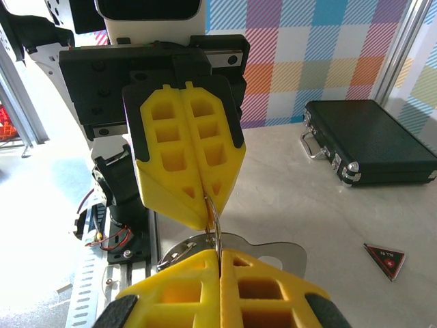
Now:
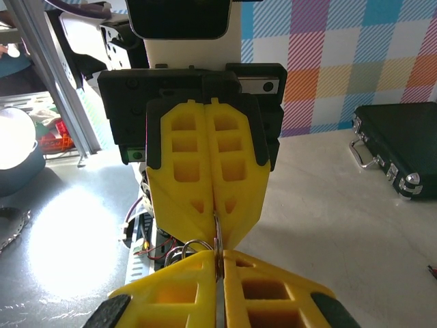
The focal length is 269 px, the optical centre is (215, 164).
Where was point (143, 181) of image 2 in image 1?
[95, 168]
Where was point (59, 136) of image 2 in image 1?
[0, 124]
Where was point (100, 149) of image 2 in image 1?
[48, 139]
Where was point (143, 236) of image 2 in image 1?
[95, 228]
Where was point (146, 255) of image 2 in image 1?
[98, 246]
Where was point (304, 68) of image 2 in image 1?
[259, 63]
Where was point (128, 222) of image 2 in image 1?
[79, 214]
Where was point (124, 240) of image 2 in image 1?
[75, 232]
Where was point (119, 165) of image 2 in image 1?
[70, 155]
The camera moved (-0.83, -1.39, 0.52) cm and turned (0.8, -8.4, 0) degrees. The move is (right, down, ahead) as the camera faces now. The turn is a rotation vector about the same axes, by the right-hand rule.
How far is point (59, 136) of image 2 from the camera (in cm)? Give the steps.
In image 1: (0, 124)
Lens distortion: small
With the camera's turn undone = (0, 124) rotated by (-0.8, 8.4, 0) degrees = (59, 131)
Parallax in y = 131 - 136 = -5 px, too small to triangulate
Depth ≈ 82.5 cm
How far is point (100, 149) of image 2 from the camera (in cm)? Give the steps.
In image 1: (48, 139)
Lens distortion: small
With the camera's turn undone = (48, 139) rotated by (-0.8, 8.4, 0) degrees = (99, 144)
Parallax in y = 144 - 149 = -5 px, too small to triangulate
Depth ≈ 76.1 cm
